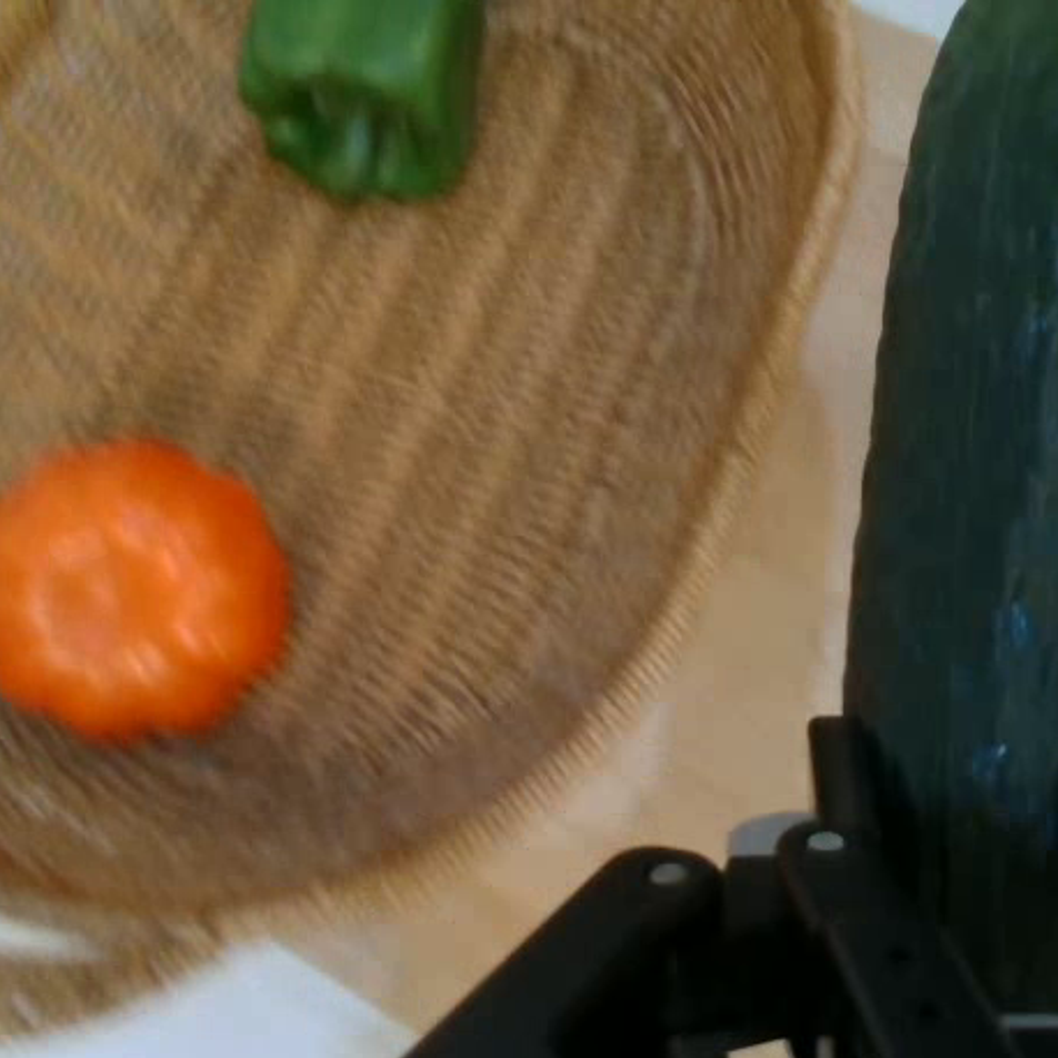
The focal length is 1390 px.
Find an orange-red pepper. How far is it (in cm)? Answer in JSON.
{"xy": [128, 583], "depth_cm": 37.1}
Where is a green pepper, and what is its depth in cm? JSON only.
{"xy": [363, 88], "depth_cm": 40.2}
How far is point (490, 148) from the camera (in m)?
0.464
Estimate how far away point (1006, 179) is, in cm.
16.1
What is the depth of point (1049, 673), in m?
0.160
